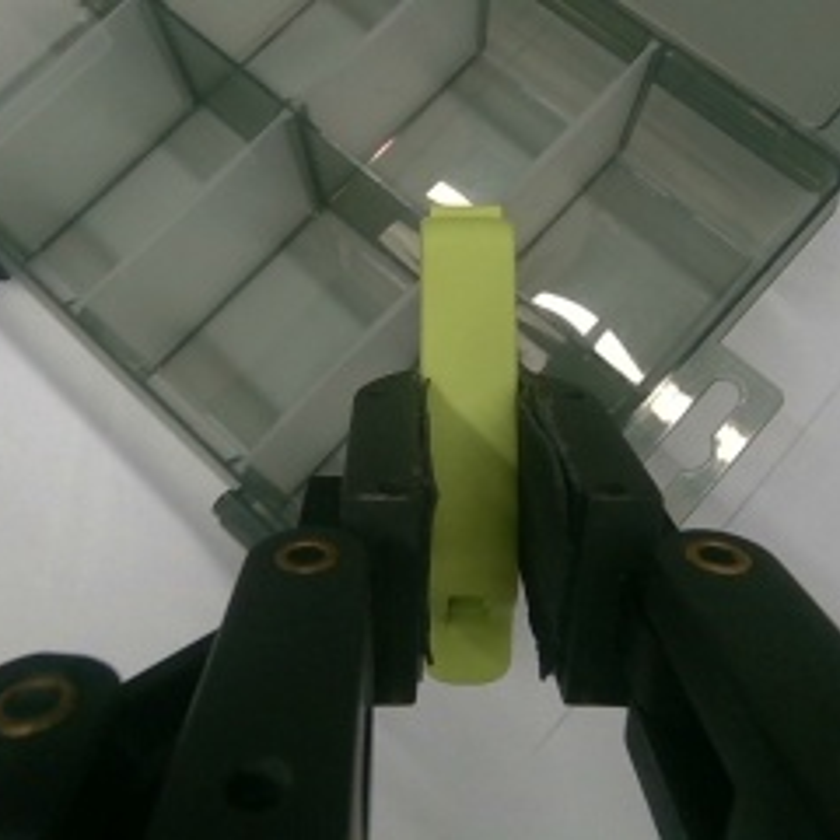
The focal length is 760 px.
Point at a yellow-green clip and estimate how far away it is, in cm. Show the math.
Location: (467, 435)
Edges: (470, 208), (470, 684)
Apparent size = 684 - 208 = 476 px
True size ≈ 5.8 cm
Distance from the camera = focal length * true size / apparent size = 760 * 5.8 / 476 = 9.3 cm
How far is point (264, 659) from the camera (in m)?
0.06
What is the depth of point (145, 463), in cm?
18.8
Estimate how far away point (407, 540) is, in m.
0.07
